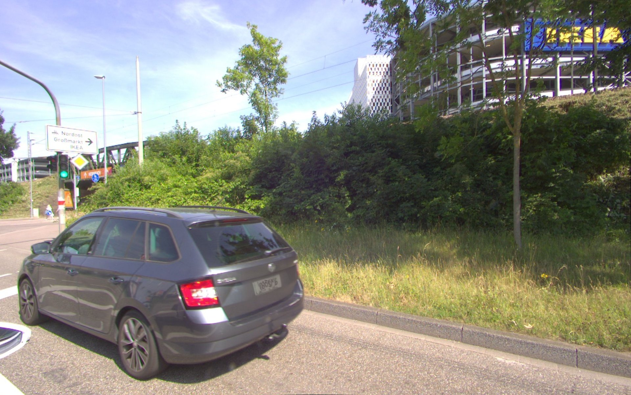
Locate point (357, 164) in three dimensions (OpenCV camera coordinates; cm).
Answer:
(149, -135, 1157)

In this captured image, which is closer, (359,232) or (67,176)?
(359,232)

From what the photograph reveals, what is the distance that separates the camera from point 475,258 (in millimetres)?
6644

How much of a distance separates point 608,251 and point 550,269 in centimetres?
220

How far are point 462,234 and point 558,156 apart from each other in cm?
446

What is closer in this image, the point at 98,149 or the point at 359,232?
the point at 359,232

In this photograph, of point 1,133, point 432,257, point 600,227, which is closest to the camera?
point 432,257

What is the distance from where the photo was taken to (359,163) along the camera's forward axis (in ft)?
39.9

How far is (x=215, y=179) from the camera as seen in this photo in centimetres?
1410

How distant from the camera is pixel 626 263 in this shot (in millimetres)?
6154

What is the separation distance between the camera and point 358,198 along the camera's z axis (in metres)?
11.2

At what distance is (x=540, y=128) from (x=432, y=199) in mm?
5363

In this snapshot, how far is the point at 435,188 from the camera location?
10.5 meters

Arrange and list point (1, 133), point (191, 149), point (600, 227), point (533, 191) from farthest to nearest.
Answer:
1. point (1, 133)
2. point (191, 149)
3. point (533, 191)
4. point (600, 227)

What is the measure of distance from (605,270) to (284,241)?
594 cm

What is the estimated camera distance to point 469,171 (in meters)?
10.8

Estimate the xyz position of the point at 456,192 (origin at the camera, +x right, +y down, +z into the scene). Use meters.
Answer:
(4.61, -0.35, 10.54)

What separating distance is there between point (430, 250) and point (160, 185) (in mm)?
14494

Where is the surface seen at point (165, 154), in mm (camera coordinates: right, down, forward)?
(-12316, -3853, 26342)

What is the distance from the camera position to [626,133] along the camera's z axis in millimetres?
10519

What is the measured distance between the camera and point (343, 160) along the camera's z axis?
40.3 ft

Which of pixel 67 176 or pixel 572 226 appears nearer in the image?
pixel 572 226

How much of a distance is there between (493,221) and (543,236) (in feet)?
4.07
